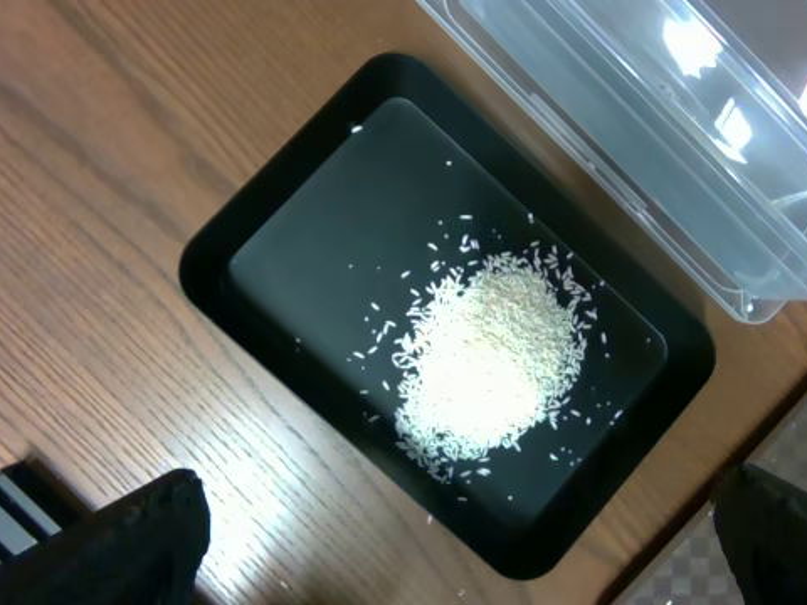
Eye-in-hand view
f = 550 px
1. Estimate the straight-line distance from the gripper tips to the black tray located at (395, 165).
28.3 cm
